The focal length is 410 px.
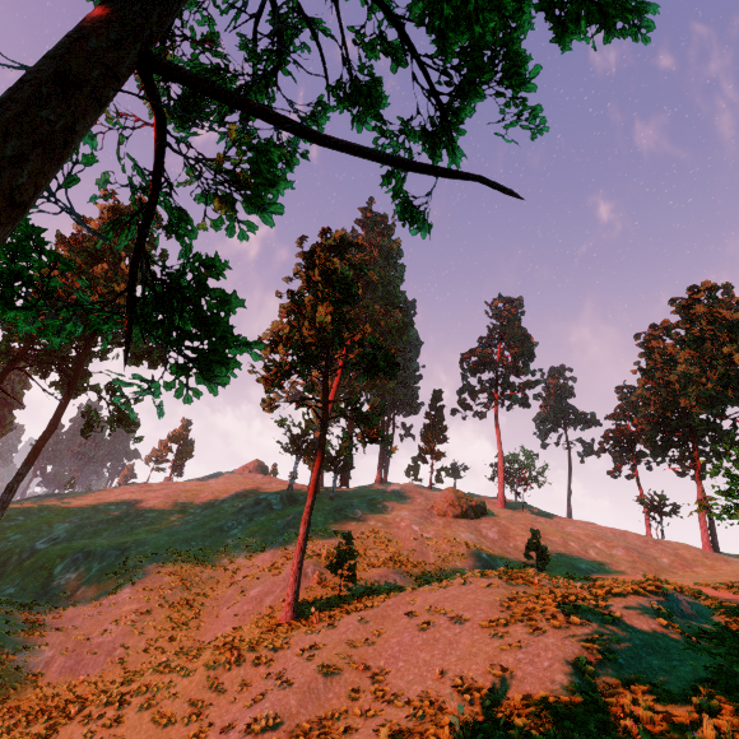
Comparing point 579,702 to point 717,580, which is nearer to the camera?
point 579,702

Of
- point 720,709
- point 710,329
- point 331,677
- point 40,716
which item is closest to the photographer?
point 720,709

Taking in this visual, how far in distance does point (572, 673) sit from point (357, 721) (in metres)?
6.24

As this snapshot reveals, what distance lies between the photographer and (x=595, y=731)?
8207 mm

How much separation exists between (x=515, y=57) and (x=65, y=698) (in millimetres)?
29085

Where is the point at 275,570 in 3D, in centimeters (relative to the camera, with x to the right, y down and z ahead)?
(-665, 1424, 2814)

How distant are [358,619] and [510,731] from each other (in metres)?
9.83

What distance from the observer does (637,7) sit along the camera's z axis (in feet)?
15.6

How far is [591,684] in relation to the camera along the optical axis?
1008cm

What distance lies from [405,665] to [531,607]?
483 cm

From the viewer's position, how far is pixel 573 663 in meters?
10.7

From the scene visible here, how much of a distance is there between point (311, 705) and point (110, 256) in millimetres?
37897

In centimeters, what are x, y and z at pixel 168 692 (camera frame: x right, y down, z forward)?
(-774, 1247, 1504)

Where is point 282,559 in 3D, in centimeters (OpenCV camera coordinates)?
(-690, 1503, 3133)

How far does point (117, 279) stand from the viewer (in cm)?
3650

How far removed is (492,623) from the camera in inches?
538

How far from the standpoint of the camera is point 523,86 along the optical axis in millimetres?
6699

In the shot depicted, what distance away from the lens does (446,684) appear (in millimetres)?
11551

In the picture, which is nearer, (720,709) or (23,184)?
(23,184)

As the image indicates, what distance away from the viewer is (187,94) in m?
7.86

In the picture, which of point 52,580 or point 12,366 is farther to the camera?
point 12,366

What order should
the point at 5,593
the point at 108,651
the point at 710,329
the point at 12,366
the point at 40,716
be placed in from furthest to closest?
the point at 710,329 > the point at 12,366 > the point at 5,593 > the point at 108,651 > the point at 40,716

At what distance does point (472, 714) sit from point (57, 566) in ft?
116
